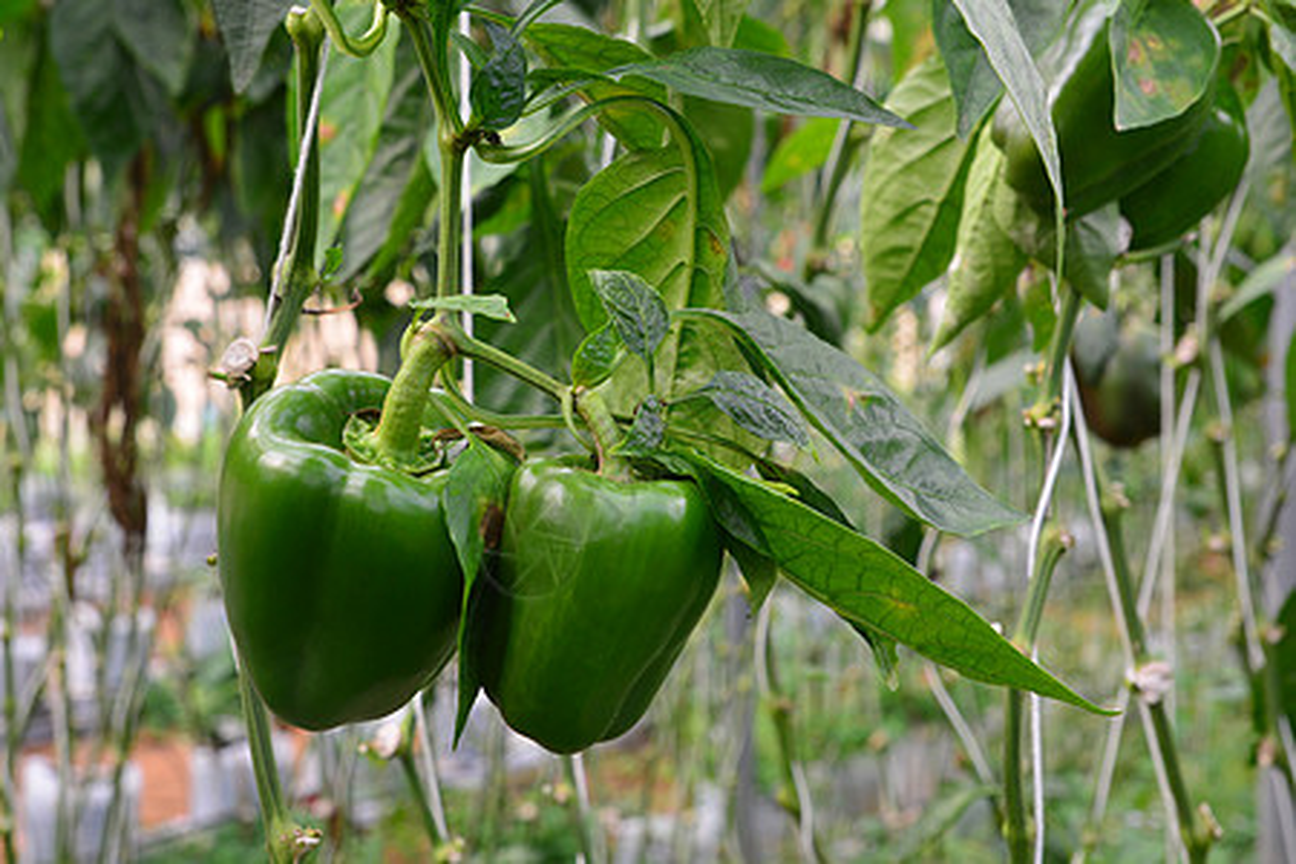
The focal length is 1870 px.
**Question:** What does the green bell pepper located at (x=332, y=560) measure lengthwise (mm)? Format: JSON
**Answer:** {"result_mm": 90}

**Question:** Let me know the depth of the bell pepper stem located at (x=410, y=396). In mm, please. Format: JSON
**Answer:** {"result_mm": 493}

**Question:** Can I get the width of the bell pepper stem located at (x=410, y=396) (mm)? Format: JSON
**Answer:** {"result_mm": 10}

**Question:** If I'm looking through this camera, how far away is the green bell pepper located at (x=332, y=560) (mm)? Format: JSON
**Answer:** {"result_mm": 491}

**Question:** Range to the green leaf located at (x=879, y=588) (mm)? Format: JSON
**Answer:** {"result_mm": 490}

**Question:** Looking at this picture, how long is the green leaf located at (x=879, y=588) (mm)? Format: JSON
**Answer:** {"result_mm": 128}

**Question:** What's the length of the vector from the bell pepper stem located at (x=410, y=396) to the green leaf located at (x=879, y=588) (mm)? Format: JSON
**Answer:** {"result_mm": 134}

